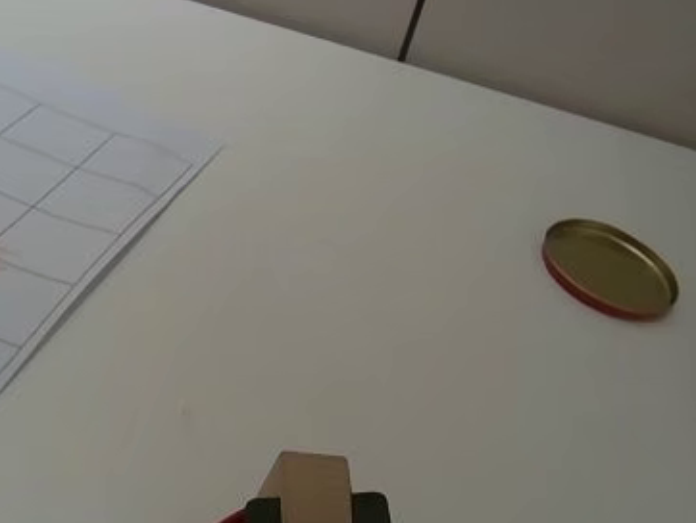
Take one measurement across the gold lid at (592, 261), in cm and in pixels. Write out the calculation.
True span ≈ 6.4 cm
Edge pixels: (547, 235), (672, 306)
Span in pixels = √((672 − 547)² + (306 − 235)²) = 144 px
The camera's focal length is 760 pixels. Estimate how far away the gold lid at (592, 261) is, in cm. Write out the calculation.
Depth = focal length × true span ÷ span in pixels = 760 × 6.4 ÷ 144 = 33.8 cm
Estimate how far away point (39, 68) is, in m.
0.357
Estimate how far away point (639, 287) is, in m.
0.345
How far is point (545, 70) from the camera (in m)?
0.464
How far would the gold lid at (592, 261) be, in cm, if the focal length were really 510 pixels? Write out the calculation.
Depth = focal length × true span ÷ span in pixels = 510 × 6.4 ÷ 144 = 22.7 cm
